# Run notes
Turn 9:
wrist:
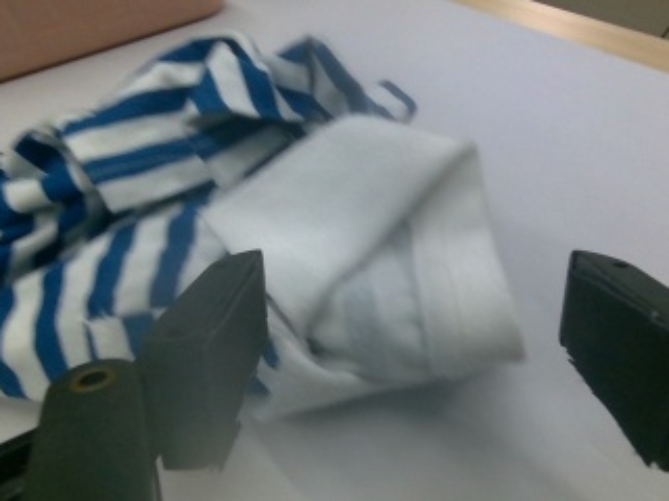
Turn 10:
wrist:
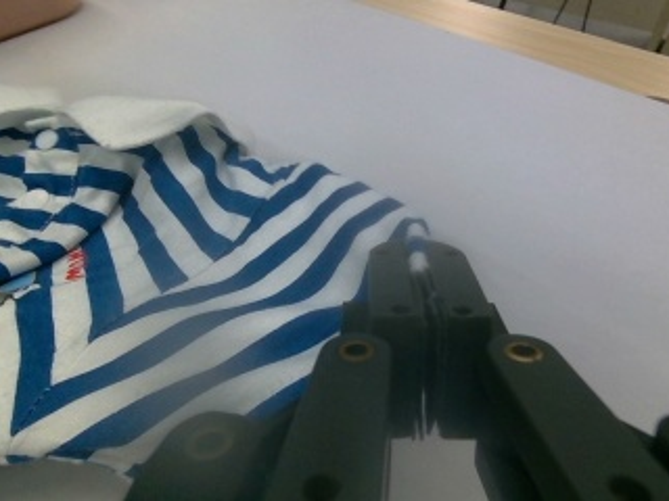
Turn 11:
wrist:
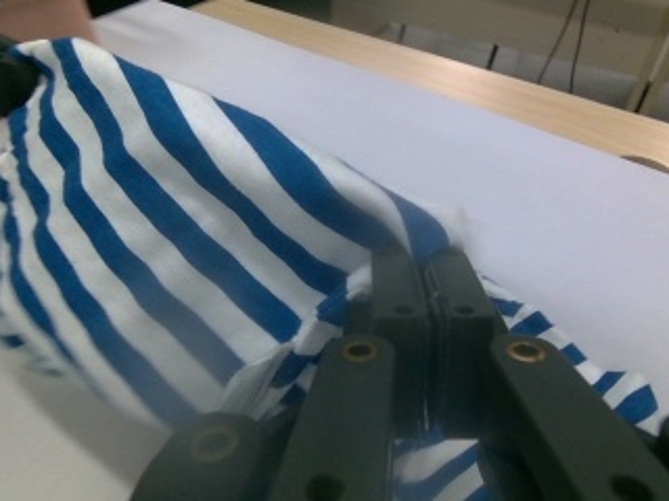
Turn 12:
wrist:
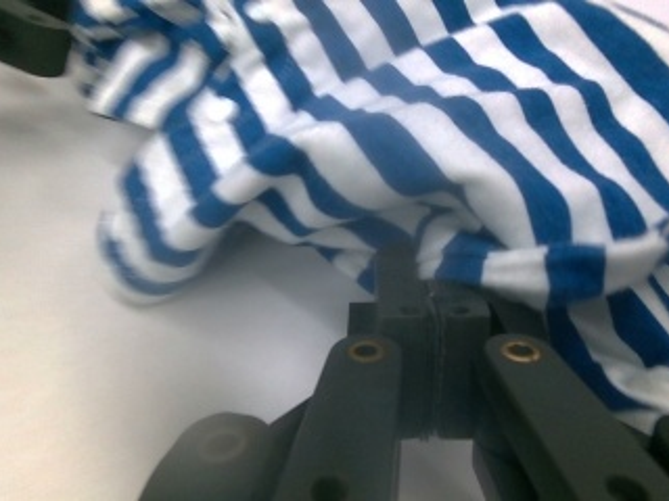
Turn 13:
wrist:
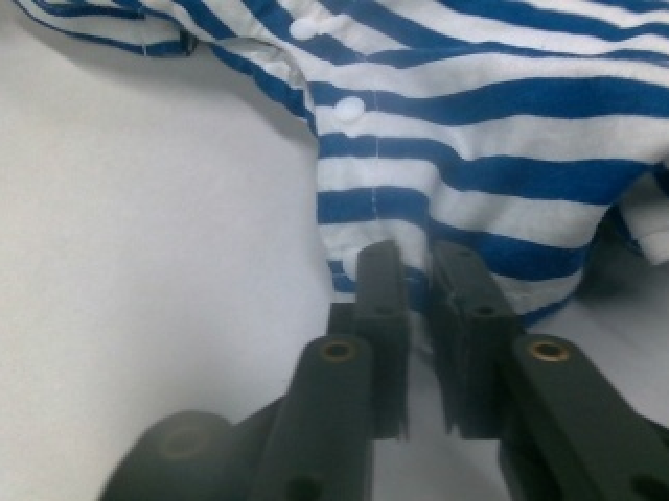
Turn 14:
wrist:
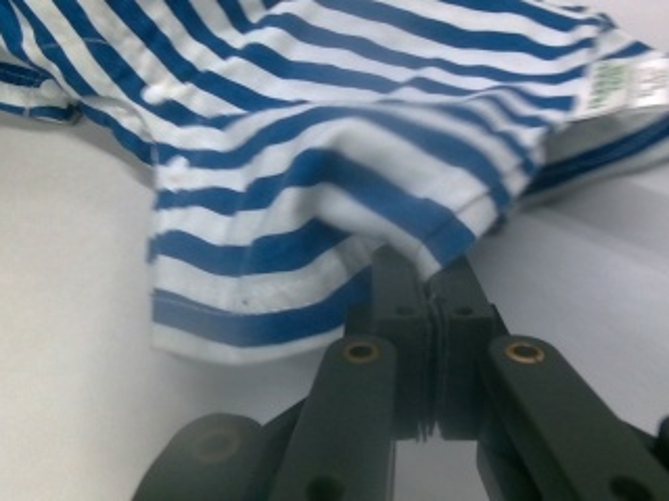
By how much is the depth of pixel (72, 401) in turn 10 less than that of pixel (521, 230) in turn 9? 5.2 centimetres
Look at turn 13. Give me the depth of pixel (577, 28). approximately 15.0 centimetres
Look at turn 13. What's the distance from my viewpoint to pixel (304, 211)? approximately 14.5 centimetres
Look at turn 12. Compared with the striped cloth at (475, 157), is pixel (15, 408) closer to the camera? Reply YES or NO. NO
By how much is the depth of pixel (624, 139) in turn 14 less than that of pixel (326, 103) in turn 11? 20.2 centimetres
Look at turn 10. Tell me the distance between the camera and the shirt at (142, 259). approximately 19.8 centimetres
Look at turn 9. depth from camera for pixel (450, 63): approximately 30.2 centimetres
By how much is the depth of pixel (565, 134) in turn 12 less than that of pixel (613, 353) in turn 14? 4.5 centimetres
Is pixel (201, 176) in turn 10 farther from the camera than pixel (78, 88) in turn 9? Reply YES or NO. NO
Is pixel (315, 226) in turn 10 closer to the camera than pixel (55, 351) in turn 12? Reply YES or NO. NO
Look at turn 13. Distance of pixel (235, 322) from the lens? approximately 13.1 centimetres
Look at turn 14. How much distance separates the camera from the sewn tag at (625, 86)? approximately 14.4 centimetres
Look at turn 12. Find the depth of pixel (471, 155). approximately 8.0 centimetres
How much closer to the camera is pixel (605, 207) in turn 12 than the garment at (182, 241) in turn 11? 3.8 centimetres
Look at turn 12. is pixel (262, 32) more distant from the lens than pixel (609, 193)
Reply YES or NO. YES
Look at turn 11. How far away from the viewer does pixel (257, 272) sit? approximately 10.7 centimetres
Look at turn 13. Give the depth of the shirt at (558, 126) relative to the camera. approximately 8.9 centimetres
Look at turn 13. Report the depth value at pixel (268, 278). approximately 13.6 centimetres
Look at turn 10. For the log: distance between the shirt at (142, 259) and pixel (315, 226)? approximately 7.3 centimetres
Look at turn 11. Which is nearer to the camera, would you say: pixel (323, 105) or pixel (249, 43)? pixel (323, 105)
